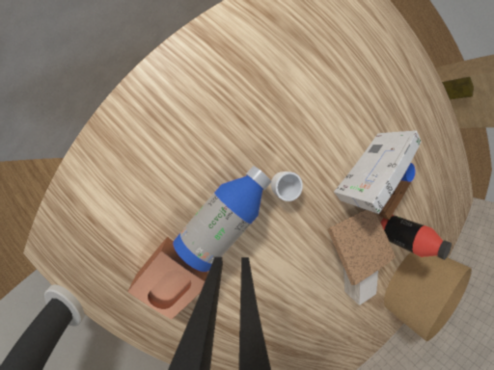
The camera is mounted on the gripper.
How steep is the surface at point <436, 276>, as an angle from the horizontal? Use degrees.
89°
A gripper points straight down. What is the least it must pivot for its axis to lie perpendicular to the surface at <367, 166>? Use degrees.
90°
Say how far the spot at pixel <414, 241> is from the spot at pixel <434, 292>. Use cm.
17.4 centimeters
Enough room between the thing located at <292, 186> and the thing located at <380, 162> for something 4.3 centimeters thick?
Yes
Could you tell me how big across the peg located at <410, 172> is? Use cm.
3.3 centimeters
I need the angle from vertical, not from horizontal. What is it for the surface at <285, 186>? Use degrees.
90°
